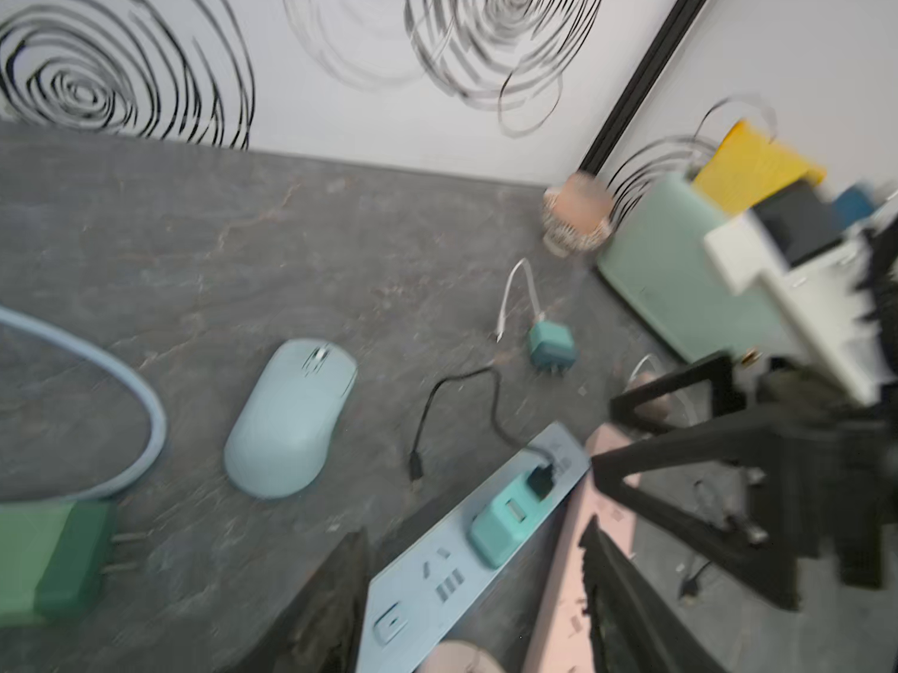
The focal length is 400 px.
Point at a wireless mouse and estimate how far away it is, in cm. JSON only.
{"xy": [277, 444], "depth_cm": 24.0}
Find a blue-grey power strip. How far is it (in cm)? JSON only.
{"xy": [423, 592], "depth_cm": 22.1}
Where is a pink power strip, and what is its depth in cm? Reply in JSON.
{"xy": [561, 638], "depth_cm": 23.4}
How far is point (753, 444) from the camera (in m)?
0.14
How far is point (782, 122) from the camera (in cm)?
58.1
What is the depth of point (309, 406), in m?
0.26
